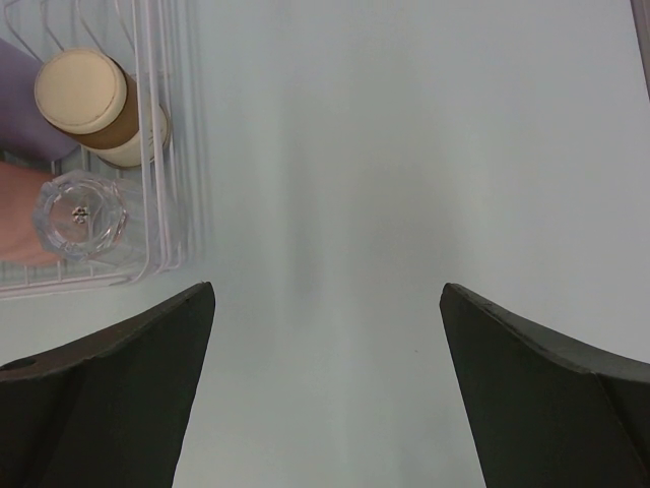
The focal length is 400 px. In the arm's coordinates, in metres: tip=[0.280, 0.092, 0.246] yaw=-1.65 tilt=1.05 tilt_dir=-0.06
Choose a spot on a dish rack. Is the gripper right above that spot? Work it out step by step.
Dish rack: at (127, 29)
Going straight down, the gripper lands at: (337, 302)
Error right in the picture ≈ -0.215 m
Error up in the picture ≈ 0.279 m
Picture right, in the arm's axes = (cos(yaw), sin(yaw)) = (cos(-1.65), sin(-1.65)) = (-0.079, -0.997)
Picture up, in the arm's axes = (-sin(yaw), cos(yaw)) = (0.997, -0.079)
Move = error right · picture right + error up · picture up = -0.215 · (-0.079, -0.997) + 0.279 · (0.997, -0.079) = (0.295, 0.192) m
New position = tip + move = (0.280, 0.092) + (0.295, 0.192) = (0.575, 0.284) m
Distance to move = √(0.295² + 0.192²) = 0.352 m
Lined up (within 0.02 m)? 0.352 ≥ 0.02, so no
